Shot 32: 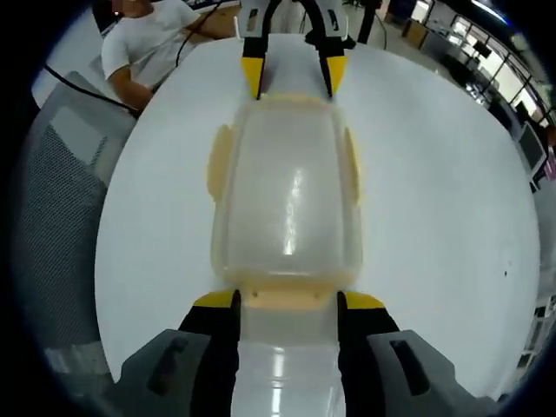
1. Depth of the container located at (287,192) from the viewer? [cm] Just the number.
14.3
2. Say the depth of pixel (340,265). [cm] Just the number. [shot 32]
12.7
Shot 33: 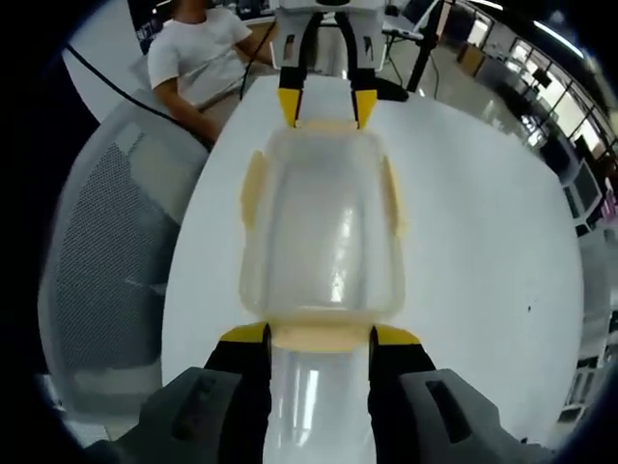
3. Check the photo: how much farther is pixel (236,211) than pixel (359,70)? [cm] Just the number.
11.1
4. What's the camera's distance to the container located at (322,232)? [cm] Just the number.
21.7
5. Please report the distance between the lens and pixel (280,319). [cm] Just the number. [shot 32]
11.6
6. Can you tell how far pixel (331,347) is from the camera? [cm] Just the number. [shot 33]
11.2
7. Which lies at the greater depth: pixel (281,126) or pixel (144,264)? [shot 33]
pixel (281,126)
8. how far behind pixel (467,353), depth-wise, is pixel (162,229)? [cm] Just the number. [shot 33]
5.1
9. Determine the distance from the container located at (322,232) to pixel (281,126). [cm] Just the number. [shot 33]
21.1
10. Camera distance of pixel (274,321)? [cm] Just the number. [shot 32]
11.6
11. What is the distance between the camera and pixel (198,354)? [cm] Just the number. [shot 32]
4.3
